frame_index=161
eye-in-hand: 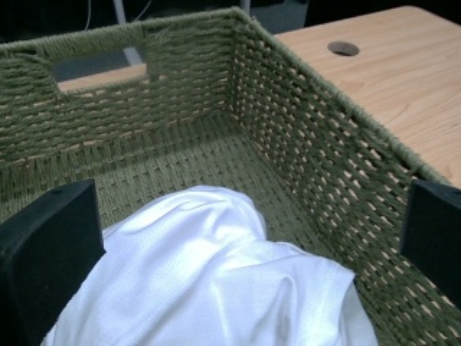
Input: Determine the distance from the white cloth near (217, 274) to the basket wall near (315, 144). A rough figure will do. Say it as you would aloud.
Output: twelve centimetres
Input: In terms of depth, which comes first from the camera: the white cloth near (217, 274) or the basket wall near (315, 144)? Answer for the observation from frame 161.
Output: the white cloth
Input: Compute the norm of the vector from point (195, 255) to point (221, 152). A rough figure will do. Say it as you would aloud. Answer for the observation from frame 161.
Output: sixteen centimetres
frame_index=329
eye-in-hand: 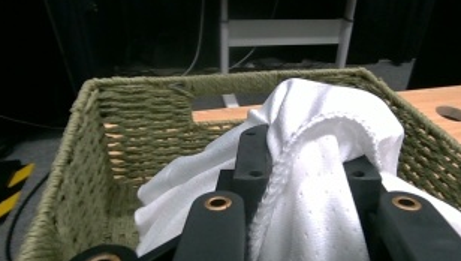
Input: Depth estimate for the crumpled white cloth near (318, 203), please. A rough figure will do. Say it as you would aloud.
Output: seven centimetres
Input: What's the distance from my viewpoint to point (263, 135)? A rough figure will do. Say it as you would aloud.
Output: ten centimetres
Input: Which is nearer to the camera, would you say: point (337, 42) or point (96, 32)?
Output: point (96, 32)
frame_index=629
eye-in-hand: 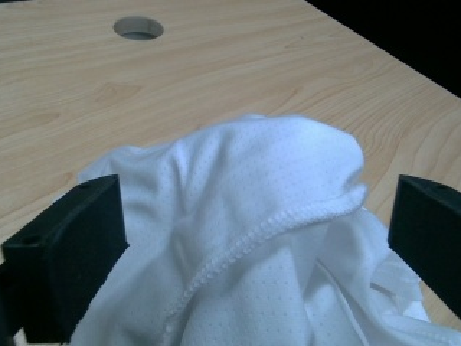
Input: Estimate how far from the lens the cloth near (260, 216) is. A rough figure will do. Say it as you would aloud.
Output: eight centimetres
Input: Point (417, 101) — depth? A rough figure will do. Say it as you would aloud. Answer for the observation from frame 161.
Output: forty-one centimetres
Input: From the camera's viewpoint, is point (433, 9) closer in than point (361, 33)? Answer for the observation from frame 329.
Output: yes
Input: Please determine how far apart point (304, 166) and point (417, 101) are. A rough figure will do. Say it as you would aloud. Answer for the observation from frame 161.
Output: twenty-five centimetres
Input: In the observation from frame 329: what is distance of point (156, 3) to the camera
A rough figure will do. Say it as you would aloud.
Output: one hundred eighty-three centimetres
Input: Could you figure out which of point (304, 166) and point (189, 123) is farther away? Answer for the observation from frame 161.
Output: point (189, 123)
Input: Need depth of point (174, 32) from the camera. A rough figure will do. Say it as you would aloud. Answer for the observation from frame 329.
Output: one hundred ninety-one centimetres
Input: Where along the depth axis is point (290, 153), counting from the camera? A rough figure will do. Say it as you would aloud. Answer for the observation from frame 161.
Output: twenty-eight centimetres
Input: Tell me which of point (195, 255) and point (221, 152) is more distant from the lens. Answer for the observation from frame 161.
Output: point (221, 152)
